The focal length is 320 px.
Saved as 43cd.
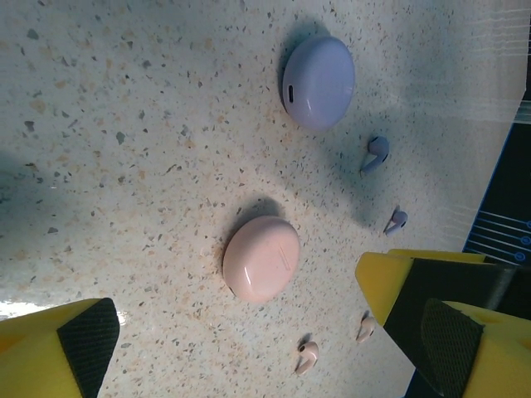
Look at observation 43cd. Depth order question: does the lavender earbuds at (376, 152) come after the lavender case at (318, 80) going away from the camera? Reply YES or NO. YES
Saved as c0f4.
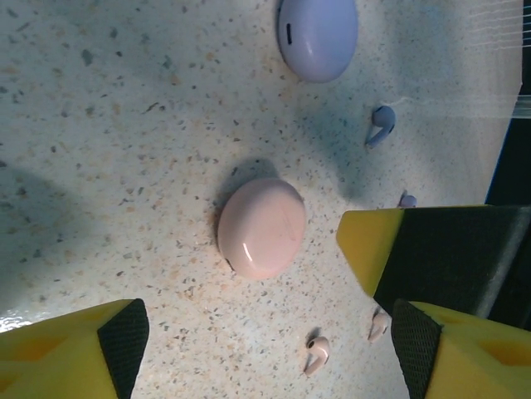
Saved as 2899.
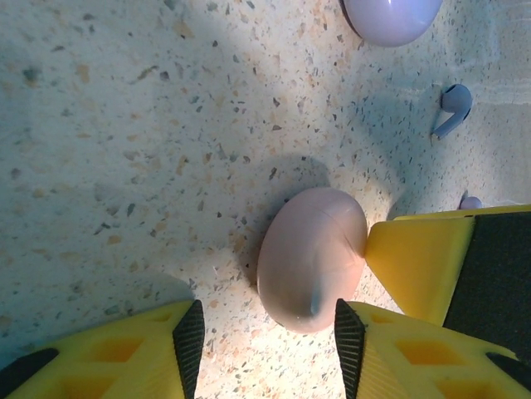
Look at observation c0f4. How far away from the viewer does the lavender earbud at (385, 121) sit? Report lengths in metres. 0.232
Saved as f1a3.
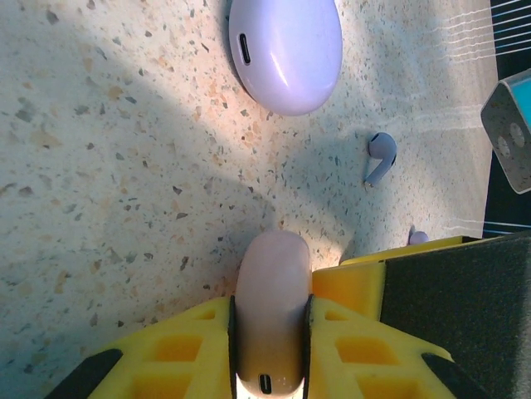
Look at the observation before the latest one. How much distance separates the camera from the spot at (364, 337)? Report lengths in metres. 0.070
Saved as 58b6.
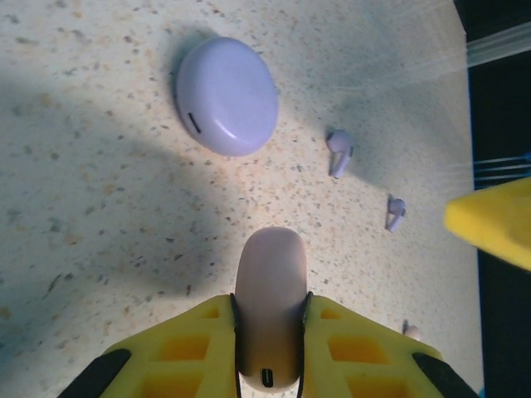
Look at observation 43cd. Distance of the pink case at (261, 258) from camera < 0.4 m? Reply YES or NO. YES
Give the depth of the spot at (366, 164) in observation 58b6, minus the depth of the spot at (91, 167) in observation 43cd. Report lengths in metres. 0.148
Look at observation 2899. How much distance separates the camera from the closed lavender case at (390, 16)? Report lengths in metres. 0.100
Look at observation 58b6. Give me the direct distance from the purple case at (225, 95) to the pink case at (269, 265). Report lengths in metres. 0.071
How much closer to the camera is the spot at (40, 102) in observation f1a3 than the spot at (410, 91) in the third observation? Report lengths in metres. 0.090
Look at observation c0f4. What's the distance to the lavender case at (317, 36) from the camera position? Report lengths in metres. 0.144
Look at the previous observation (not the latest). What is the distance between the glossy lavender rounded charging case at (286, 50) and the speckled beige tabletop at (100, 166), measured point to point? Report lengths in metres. 0.062
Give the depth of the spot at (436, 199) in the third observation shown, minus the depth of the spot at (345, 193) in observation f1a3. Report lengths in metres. 0.046
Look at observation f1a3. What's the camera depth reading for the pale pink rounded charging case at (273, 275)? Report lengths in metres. 0.085
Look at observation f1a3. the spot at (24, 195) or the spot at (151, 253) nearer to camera spot at (24, 195)
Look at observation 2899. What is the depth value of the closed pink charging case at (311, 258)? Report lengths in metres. 0.094
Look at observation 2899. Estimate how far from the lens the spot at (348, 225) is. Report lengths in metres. 0.106
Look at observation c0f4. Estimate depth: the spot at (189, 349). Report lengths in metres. 0.152
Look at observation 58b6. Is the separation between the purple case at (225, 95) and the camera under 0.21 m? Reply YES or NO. YES
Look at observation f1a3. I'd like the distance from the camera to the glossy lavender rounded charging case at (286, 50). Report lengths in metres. 0.096
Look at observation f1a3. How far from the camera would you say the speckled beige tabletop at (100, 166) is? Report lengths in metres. 0.077
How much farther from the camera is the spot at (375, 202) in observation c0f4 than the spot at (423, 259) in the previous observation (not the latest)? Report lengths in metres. 0.189
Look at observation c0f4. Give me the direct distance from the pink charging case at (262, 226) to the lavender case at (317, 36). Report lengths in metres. 0.088
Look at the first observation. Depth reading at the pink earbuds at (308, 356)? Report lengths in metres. 0.263
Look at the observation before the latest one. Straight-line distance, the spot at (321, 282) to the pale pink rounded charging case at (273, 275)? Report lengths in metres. 0.031
